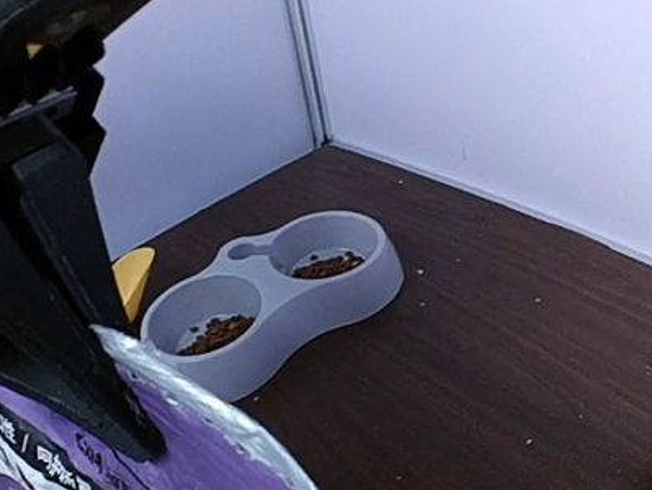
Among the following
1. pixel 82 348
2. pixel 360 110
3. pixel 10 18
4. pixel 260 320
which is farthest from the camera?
pixel 360 110

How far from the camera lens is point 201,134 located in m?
0.848

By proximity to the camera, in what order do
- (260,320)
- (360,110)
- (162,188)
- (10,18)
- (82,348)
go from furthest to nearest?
(360,110) → (162,188) → (260,320) → (82,348) → (10,18)

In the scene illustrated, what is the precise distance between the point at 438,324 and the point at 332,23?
1.756 feet

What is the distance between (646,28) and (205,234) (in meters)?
0.616

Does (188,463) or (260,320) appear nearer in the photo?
(188,463)

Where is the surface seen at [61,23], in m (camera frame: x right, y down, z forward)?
(-0.043, -0.037, 0.079)

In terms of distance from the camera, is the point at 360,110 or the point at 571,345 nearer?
the point at 571,345

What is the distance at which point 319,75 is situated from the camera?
93.4 centimetres

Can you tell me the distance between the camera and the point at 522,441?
1.373 feet

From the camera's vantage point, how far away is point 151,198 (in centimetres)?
82.4

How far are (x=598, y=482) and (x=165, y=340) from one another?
0.437 metres

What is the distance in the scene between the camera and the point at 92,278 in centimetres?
12.6

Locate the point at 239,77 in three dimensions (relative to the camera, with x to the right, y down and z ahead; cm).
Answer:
(-13.8, -27.0, 86.1)

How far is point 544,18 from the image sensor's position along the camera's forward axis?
56.9 centimetres

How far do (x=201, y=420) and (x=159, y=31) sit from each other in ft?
2.481

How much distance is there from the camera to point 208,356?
1.605ft

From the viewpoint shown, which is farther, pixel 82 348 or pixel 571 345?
pixel 571 345

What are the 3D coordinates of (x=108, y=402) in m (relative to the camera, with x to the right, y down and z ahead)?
(-0.052, 0.037, 0.121)

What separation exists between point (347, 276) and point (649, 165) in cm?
36.3

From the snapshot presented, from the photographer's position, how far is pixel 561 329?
0.515 m

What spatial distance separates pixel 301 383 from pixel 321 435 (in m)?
0.068

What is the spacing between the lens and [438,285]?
23.74 inches
